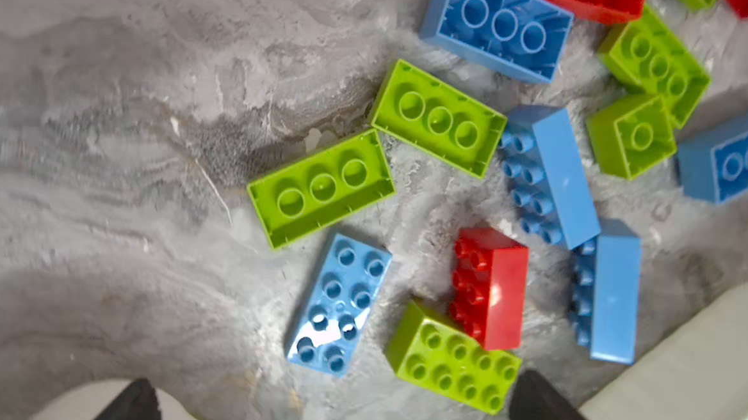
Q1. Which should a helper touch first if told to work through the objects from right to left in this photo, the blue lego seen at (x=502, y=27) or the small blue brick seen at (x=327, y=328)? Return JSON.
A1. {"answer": "the blue lego"}

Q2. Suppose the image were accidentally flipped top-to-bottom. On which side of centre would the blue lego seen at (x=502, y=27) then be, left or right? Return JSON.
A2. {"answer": "right"}

